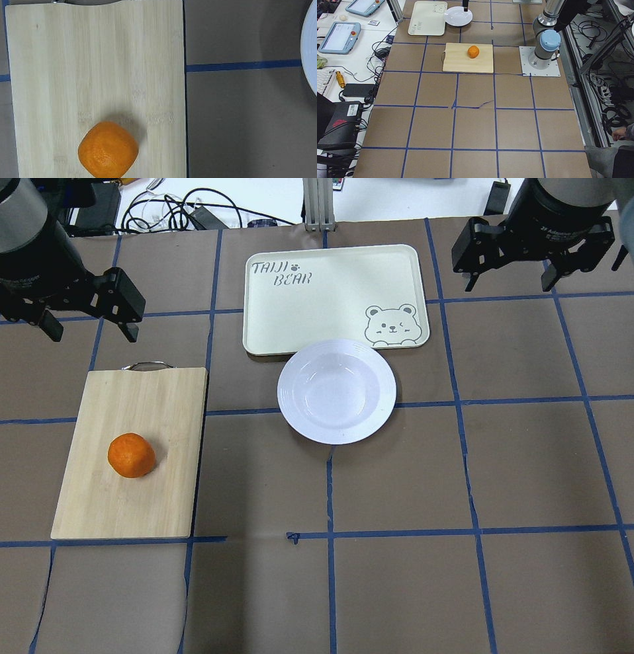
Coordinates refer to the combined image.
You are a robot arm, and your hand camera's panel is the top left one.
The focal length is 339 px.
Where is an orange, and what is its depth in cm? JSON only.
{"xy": [108, 152], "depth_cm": 41.6}
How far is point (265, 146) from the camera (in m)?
0.48
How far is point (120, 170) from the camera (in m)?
0.42
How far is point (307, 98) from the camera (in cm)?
47.3
